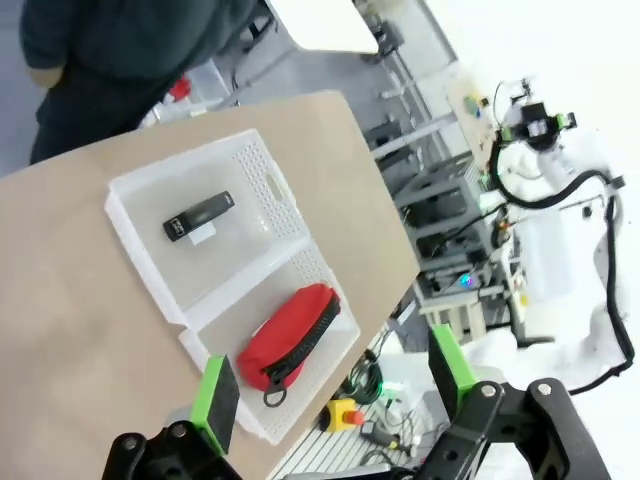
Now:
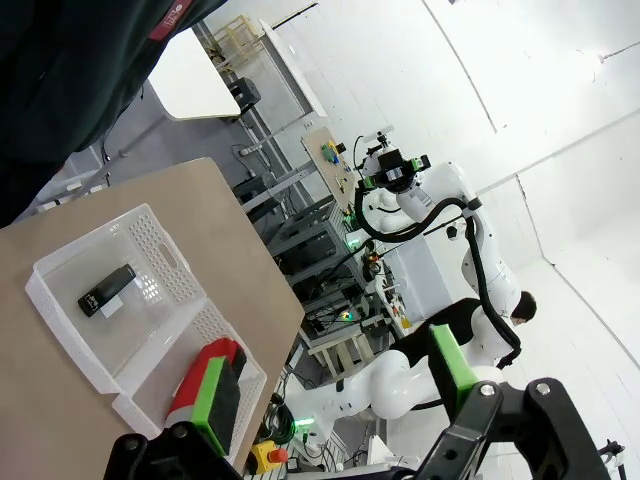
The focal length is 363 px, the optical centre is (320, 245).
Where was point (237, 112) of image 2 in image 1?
[374, 50]
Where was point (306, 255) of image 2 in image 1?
[435, 210]
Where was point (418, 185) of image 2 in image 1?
[561, 148]
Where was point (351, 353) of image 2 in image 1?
[463, 321]
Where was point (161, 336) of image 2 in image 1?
[250, 272]
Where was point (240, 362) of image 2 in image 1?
[332, 312]
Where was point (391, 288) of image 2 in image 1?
[517, 261]
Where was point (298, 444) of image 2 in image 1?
[380, 408]
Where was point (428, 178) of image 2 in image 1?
[573, 143]
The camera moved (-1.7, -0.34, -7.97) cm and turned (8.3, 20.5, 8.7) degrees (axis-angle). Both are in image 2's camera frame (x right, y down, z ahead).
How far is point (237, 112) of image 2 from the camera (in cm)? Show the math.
Same point in image 1: (374, 50)
Lens distortion: too large to triangulate
Depth by eye ~ 145.1 cm
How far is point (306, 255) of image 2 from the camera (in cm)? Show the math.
Same point in image 1: (435, 210)
Lens distortion: small
With the camera's turn undone = (435, 210) rotated by (-8.3, -20.5, -8.7) degrees = (299, 257)
Parallax in x = 299 - 306 = -7 px, too small to triangulate
Depth by eye ~ 301.4 cm
